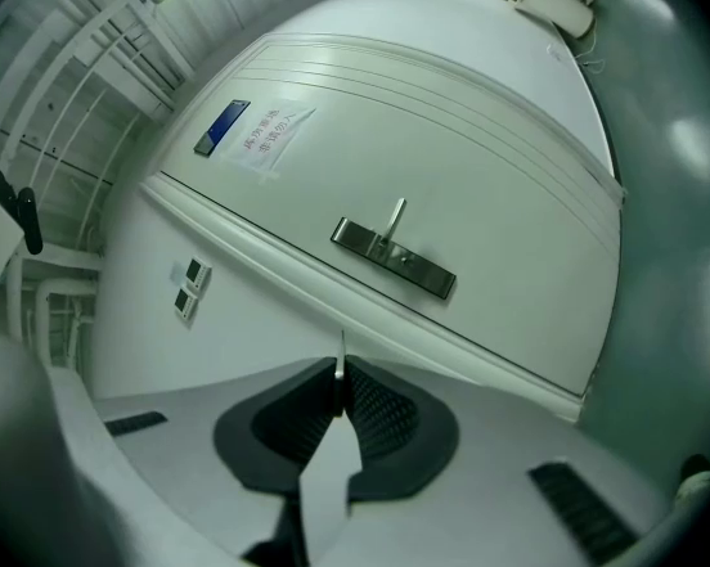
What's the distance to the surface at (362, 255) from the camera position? around 0.473 m
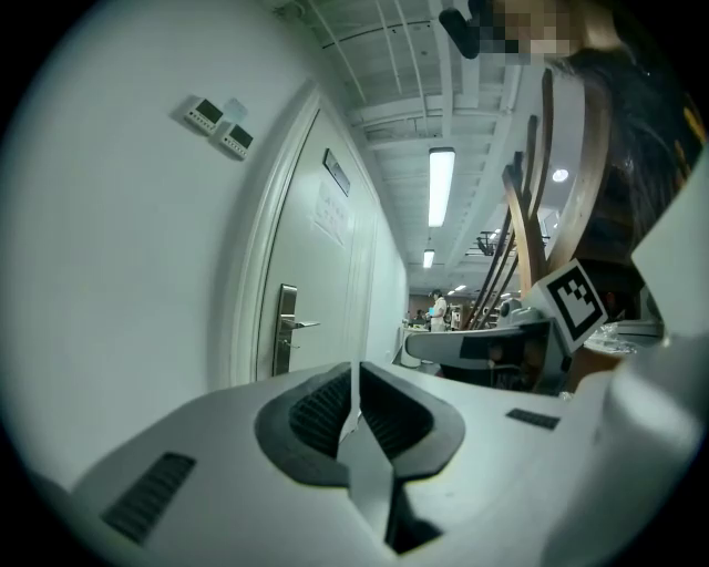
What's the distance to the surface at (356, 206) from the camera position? around 1.037 m
